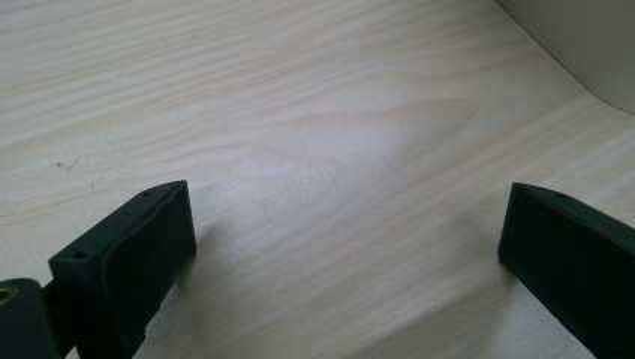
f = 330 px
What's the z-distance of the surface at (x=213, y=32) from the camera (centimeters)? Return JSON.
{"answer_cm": 13.8}
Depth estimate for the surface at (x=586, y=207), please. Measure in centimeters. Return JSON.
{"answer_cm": 7.0}
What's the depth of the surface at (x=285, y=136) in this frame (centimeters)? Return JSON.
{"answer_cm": 11.4}
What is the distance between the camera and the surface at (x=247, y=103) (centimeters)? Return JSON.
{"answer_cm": 12.1}
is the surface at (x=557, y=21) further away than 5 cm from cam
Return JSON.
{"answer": true}
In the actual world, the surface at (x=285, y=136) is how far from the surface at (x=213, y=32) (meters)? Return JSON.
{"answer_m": 0.063}
